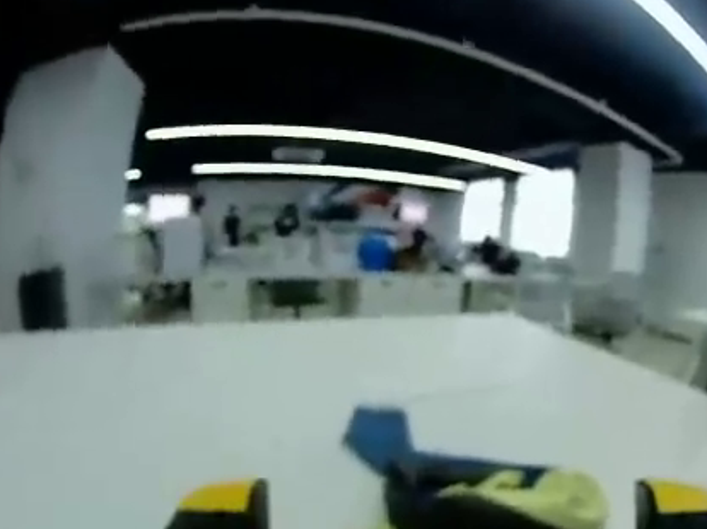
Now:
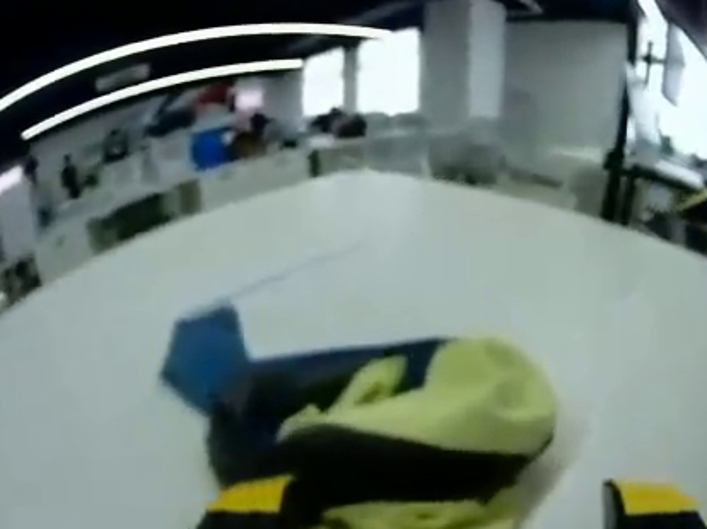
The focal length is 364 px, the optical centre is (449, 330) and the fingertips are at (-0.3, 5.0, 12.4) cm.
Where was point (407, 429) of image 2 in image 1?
[518, 505]
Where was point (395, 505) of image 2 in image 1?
out of view
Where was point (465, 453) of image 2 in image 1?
[544, 524]
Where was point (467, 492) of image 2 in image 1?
out of view
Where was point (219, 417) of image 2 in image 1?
[396, 478]
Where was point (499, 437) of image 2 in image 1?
[566, 522]
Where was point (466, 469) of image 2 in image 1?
out of view
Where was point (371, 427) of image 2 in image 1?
[496, 500]
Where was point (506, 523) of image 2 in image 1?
out of view
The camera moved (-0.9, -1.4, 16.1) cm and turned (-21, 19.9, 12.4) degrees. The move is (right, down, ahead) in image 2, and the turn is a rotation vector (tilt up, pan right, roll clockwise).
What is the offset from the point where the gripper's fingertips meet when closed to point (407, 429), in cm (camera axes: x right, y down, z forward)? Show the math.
In image 1: (518, 505)
Lens distortion: too large to triangulate
Estimated depth ≈ 17.2 cm
Right of the camera ≈ -2.1 cm
Down from the camera ≈ 4.8 cm
From the fingertips = (right, down, depth) − fingertips = (-2.1, 4.8, 17.2) − (-0.3, 5.0, 12.4) = (-1.8, -0.2, 4.8) cm
Would the fingertips close on that exact spot? no
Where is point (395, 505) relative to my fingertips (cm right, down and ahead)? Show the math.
In image 1: out of view, so can't triangulate
Estimated depth ≈ 16.3 cm
Right of the camera ≈ -2.7 cm
Down from the camera ≈ 8.7 cm
From the fingertips = (right, down, depth) − fingertips = (-2.7, 8.7, 16.3) − (-0.3, 5.0, 12.4) = (-2.4, 3.7, 3.9) cm
Would the fingertips close on that exact spot? no
